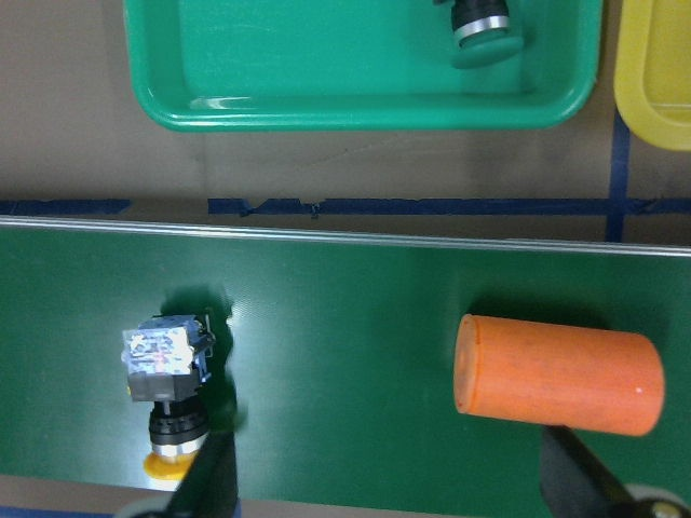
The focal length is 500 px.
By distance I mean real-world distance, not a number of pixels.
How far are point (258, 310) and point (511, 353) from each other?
0.12 meters

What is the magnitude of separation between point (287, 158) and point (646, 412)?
229 millimetres

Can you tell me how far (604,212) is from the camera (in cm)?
29.8

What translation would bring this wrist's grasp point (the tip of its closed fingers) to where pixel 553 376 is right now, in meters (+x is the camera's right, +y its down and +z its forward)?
(0.079, -0.006, 0.061)

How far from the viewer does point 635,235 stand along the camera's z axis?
0.30m

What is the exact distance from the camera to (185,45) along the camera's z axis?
0.30 m

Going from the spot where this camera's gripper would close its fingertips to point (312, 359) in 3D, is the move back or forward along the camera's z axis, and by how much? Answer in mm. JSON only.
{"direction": "forward", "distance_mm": 102}

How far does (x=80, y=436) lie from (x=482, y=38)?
30.5 cm

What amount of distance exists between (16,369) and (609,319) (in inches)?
12.24

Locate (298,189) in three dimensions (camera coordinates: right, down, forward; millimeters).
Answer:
(-31, -43, 312)

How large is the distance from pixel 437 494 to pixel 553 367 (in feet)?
0.34

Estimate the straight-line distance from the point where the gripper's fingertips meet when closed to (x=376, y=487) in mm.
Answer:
132

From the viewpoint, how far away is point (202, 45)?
0.971 feet

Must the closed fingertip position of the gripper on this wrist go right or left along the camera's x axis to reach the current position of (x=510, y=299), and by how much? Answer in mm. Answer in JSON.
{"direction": "right", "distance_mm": 68}

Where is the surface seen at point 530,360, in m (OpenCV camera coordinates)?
(0.081, 0.045, 0.223)

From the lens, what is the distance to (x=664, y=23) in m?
0.27

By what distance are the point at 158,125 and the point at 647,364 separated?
295mm

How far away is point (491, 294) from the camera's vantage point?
0.812 feet

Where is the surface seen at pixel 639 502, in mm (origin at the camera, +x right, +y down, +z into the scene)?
(62, 51, 105)

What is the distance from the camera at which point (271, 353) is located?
10.39 inches

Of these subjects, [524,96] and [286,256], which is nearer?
[286,256]

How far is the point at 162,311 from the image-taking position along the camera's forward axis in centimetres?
26.2

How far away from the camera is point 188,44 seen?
0.30m

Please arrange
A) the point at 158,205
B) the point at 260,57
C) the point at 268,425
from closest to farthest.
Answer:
the point at 268,425 → the point at 260,57 → the point at 158,205

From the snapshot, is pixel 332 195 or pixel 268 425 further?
pixel 332 195

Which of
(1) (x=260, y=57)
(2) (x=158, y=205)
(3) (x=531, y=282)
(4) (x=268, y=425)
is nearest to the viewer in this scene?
(3) (x=531, y=282)

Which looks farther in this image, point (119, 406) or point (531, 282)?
point (119, 406)
